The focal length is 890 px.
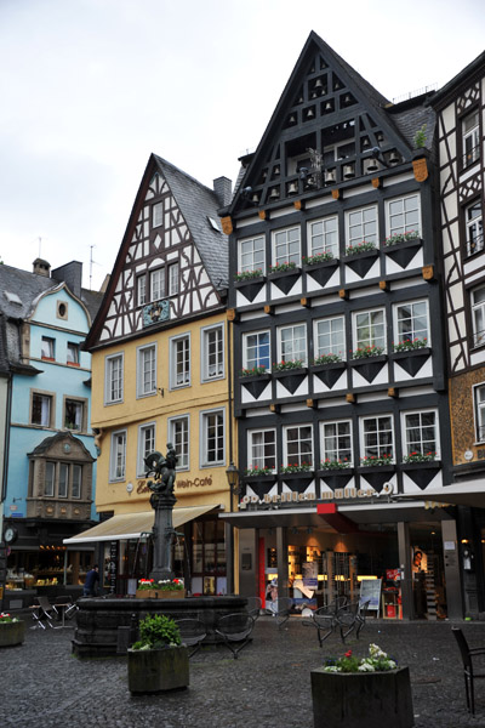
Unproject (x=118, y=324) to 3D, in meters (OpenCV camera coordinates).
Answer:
(-4.68, -1.48, 33.56)

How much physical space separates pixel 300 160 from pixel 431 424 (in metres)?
10.4

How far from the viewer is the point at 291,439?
89.9 feet

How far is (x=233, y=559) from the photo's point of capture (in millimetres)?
28156

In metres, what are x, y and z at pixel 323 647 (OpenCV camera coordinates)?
(1.47, 5.16, 16.23)

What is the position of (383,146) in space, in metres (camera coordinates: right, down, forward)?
(4.23, -6.53, 26.72)

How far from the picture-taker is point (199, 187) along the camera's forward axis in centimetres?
3531

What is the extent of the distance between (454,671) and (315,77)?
2124 centimetres

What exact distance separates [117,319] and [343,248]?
10.4 metres

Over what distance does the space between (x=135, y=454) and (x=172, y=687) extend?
2075cm

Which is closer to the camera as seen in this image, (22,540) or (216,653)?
(216,653)

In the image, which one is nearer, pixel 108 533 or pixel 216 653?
pixel 216 653

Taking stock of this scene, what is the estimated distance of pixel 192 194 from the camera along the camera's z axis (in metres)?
33.9

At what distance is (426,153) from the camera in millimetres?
25328

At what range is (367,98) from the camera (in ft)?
90.0

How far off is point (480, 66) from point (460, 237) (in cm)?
460

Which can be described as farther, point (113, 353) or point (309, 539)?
point (113, 353)

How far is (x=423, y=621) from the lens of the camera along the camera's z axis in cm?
2316

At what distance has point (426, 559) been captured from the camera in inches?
1003

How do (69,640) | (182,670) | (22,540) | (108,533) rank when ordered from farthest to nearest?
(22,540) > (108,533) > (69,640) > (182,670)

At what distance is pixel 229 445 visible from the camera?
2866cm

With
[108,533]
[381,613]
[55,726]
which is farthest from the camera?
[108,533]

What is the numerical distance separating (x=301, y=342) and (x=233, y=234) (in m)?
4.79
